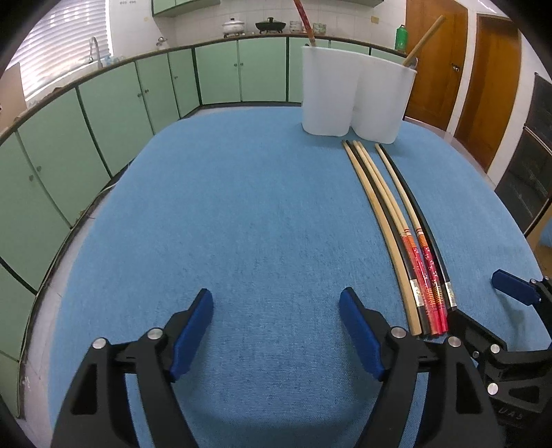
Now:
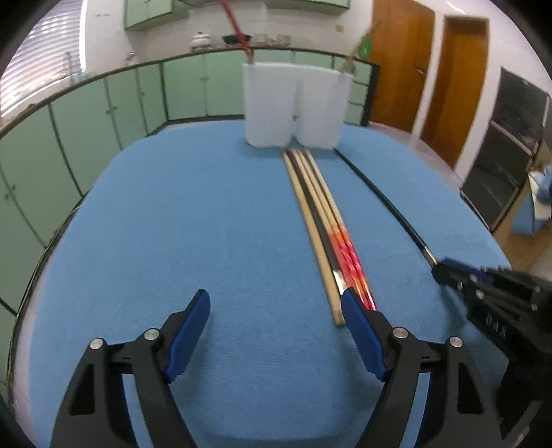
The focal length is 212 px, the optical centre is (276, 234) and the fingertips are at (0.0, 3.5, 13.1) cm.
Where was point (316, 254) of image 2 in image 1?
[391, 258]
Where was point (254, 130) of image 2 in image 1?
[312, 118]
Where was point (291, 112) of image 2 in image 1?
[353, 102]
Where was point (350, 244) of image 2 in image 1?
[426, 249]
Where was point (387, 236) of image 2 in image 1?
[449, 242]
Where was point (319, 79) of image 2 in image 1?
[383, 70]
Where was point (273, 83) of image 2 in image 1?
[336, 70]
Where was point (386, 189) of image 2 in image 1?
[440, 190]
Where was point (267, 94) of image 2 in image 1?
[330, 81]
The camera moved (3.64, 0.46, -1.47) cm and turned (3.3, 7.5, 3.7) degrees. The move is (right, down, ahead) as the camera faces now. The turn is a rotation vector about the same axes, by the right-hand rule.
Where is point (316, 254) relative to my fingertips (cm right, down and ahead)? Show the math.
In image 1: (391, 258)
Lens distortion: too large to triangulate
Depth by eye ≈ 16.4 cm
Right of the camera = (x - centre x) * depth / focal length = (316 - 276) * 16.4 / 212 = 3.1 cm
Down from the camera = (y - centre y) * depth / focal length = (254 - 234) * 16.4 / 212 = 1.5 cm
From the fingertips = (right, down, depth) - fingertips = (3.1, 1.5, 16.4) - (0.0, 3.5, 13.1) = (3.1, -2.0, 3.3) cm
If I closed now, would that point be between the fingertips? no
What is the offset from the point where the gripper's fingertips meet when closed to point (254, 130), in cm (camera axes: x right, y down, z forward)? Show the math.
In image 1: (312, 118)
Lens distortion: too large to triangulate
Depth by eye ≈ 26.9 cm
Right of the camera ≈ -3.1 cm
Down from the camera ≈ -14.4 cm
From the fingertips = (right, down, depth) - fingertips = (-3.1, -14.4, 26.9) - (0.0, 3.5, 13.1) = (-3.1, -17.9, 13.8) cm
If I closed now, would that point be between the fingertips? no
